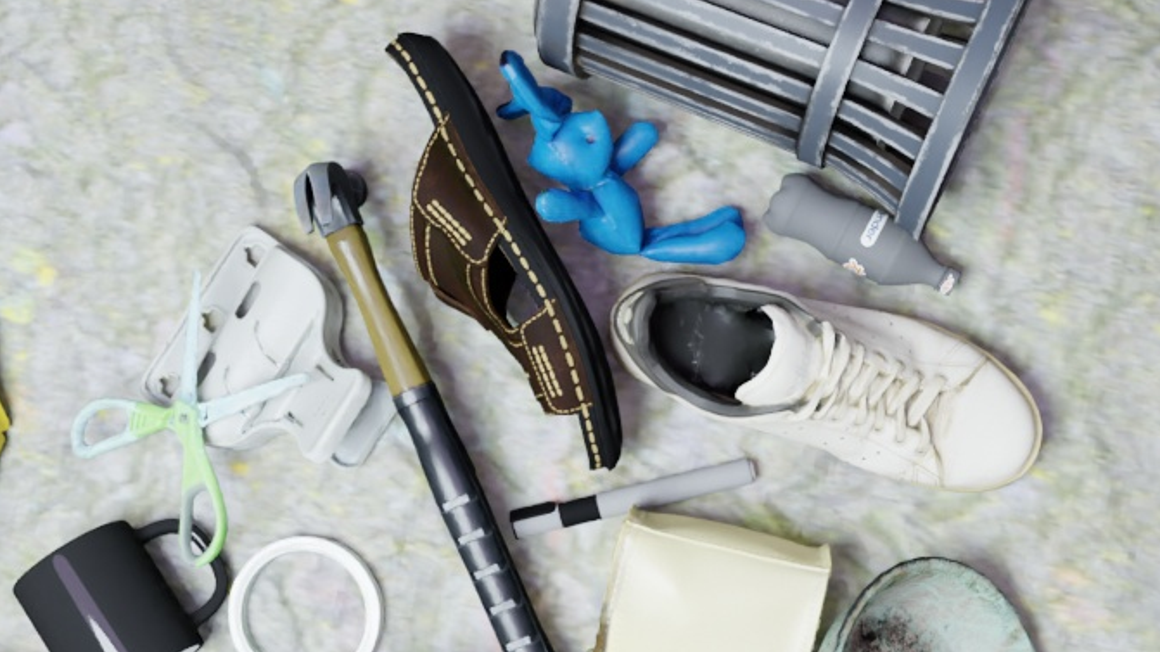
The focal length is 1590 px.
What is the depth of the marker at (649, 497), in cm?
90.5
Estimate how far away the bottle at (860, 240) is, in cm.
87.5
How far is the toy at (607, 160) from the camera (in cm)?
88.1
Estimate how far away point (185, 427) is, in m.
0.90
